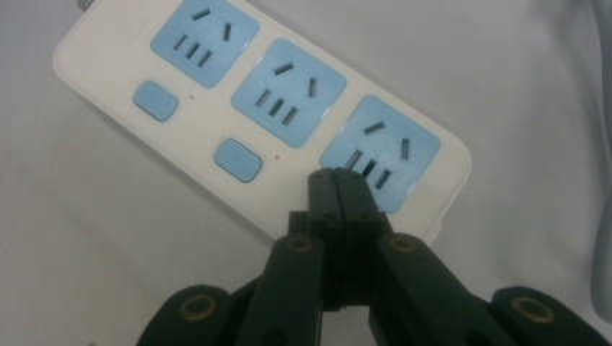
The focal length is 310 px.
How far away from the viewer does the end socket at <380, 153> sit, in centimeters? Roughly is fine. approx. 12 centimeters
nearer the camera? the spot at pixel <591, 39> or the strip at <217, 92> the strip at <217, 92>
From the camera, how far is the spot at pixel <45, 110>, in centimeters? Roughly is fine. approx. 16 centimeters
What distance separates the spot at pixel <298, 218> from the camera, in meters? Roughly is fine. approx. 0.09 meters
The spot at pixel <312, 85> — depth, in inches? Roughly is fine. approx. 5 inches
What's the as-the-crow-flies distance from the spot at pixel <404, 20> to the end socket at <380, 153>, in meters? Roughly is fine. approx. 0.08 meters
